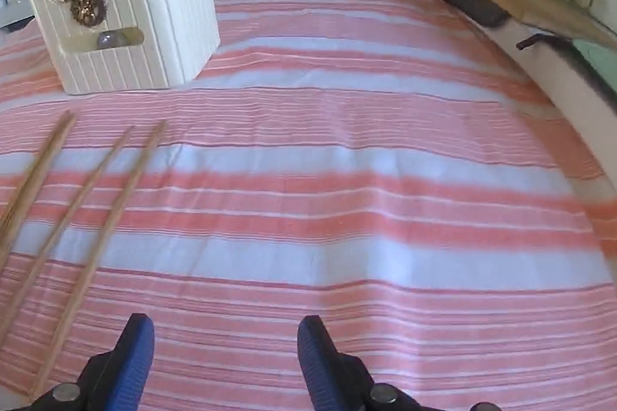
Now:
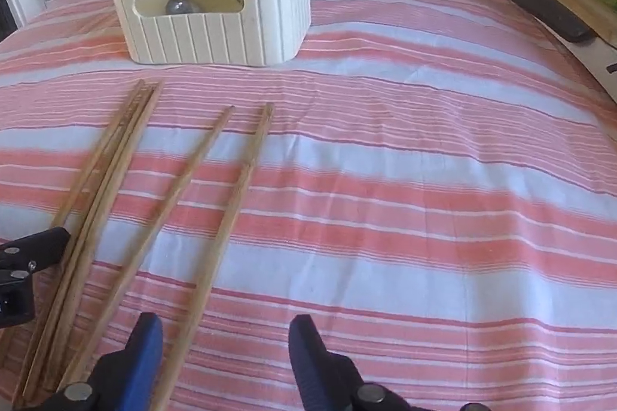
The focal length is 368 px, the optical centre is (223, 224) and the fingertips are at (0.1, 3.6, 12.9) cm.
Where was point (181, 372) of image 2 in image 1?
[70, 329]
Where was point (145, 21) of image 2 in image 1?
[70, 58]
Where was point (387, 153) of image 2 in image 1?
[257, 150]
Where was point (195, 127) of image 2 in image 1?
[103, 146]
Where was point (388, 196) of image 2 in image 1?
[250, 186]
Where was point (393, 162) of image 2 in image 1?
[261, 158]
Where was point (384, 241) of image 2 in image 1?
[239, 223]
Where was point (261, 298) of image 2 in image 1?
[131, 272]
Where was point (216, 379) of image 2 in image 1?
[97, 334]
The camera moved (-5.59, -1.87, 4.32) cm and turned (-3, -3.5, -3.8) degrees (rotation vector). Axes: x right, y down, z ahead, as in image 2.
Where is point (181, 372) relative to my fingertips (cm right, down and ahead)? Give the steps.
Same point in image 1: (70, 329)
Lens distortion: too large to triangulate
Depth by eye ~ 14.0 cm
Right of the camera ~ -1.7 cm
Down from the camera ~ 6.0 cm
From the fingertips = (right, down, depth) - fingertips = (-1.7, 6.0, 14.0) - (0.1, 3.6, 12.9) = (-1.8, 2.4, 1.1) cm
Between the fingers? no
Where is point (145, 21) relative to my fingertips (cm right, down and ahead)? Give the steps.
Same point in image 1: (70, 58)
Lens distortion: too large to triangulate
Depth by eye ~ 27.6 cm
Right of the camera ~ -6.7 cm
Down from the camera ~ -17.4 cm
From the fingertips = (right, down, depth) - fingertips = (-6.7, -17.4, 27.6) - (0.1, 3.6, 12.9) = (-6.8, -21.0, 14.7) cm
Between the fingers? no
